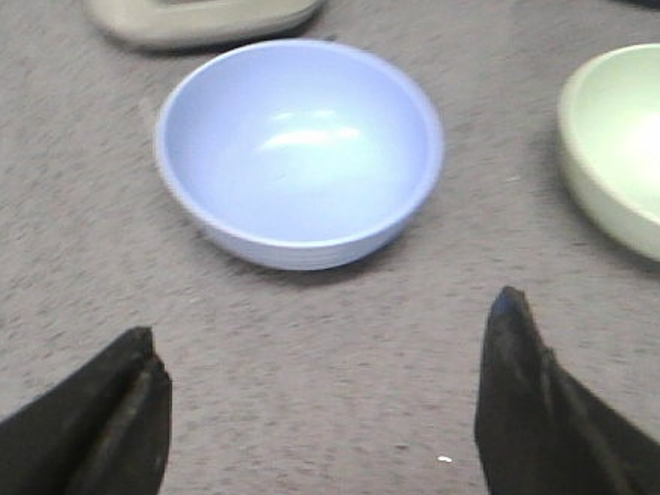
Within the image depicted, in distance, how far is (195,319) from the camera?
354mm

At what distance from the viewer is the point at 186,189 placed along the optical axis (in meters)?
0.348

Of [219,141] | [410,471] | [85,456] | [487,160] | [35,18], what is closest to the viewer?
[85,456]

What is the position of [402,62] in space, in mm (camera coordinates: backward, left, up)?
(-463, -45, 116)

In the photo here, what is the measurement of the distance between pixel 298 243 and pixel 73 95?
7.95 inches

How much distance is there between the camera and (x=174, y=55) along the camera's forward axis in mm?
458

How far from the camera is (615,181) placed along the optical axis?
411mm

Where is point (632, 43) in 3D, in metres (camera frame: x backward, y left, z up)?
(-0.484, -0.197, 0.134)

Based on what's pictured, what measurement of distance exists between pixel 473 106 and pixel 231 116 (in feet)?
0.489

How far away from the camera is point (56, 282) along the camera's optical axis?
362 mm

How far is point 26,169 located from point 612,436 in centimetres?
37.6

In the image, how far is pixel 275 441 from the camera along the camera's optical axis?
1.057 feet

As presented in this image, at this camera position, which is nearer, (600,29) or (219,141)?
(219,141)

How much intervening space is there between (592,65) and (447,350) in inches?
6.78

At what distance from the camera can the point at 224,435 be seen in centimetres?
32.3

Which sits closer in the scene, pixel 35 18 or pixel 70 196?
pixel 70 196

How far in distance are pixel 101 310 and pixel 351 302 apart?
0.118m

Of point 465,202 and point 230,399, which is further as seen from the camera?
point 465,202

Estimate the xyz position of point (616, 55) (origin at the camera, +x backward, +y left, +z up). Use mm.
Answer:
(-397, -154, 103)

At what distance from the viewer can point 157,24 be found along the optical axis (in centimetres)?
42.6

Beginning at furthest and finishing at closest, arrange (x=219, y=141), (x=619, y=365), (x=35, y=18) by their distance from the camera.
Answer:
(x=35, y=18), (x=219, y=141), (x=619, y=365)

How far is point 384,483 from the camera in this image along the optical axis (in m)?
0.314

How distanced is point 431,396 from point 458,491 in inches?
1.66
